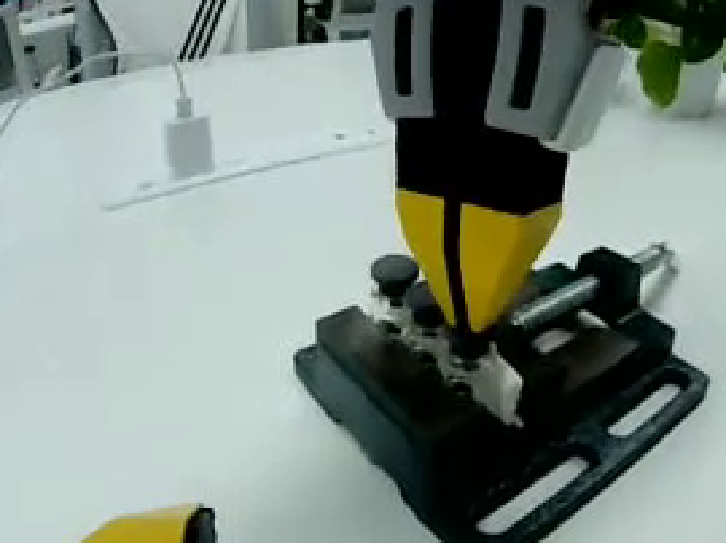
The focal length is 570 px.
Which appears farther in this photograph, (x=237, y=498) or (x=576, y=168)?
(x=576, y=168)

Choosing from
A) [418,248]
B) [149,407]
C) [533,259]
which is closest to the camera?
[533,259]

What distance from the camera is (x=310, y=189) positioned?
1.454ft

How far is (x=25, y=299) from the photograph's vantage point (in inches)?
12.55

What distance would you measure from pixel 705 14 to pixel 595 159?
289 millimetres

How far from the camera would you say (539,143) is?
0.447 ft

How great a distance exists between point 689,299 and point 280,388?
0.771 feet

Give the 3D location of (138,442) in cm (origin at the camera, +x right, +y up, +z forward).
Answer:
(-9.9, -7.0, 22.2)

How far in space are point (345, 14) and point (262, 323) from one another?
2.90 meters

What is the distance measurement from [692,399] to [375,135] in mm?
412

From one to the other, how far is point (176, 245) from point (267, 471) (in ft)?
0.68

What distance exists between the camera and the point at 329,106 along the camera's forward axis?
0.66 metres

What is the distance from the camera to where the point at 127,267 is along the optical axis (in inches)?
13.72

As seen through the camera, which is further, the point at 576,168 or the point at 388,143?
the point at 388,143

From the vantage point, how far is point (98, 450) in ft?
0.71

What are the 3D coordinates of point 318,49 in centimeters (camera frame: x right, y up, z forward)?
(-10.1, 42.1, 104.2)

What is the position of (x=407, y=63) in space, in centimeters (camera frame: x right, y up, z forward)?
(1.1, 6.1, 16.0)

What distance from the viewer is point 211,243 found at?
0.37m

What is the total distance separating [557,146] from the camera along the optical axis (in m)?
0.13

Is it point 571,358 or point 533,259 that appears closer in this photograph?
point 533,259

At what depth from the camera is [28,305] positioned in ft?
1.03

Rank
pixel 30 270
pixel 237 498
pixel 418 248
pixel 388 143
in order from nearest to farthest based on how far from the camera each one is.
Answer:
pixel 418 248
pixel 237 498
pixel 30 270
pixel 388 143
